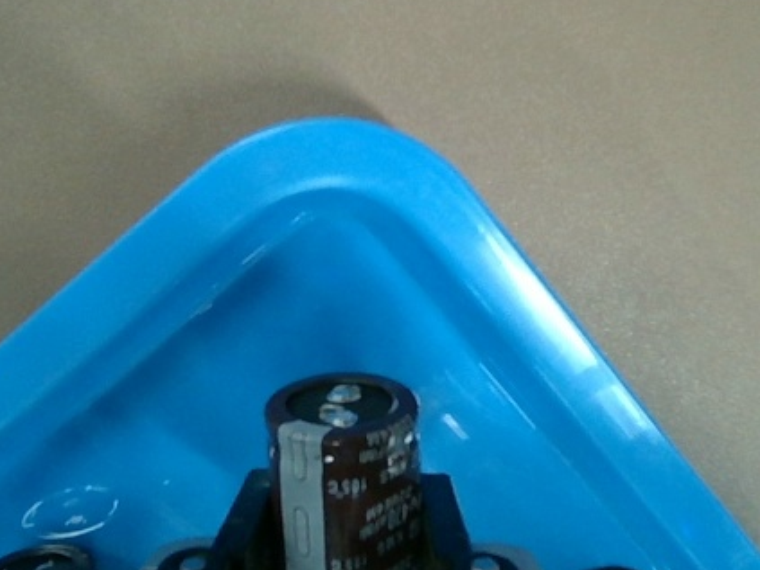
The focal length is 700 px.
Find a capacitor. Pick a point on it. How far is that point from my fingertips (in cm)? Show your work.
Where the fingertips would meet: at (350, 535), depth ≈ 16.4 cm
Capacitor: at (345, 445), depth ≈ 12.3 cm
Forward = object depth − fingertip depth = 12.3 − 16.4 = -4.1 cm
Right of the fingertips ≈ 0.2 cm
Down from the fingertips ≈ -3.2 cm
Straight-line distance = √(forward² + right² + down²) = √((-4.1)² + 0.2² + (-3.2)²) = 5.2 cm
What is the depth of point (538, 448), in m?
0.185
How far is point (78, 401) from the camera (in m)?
0.170
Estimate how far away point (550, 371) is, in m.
0.146
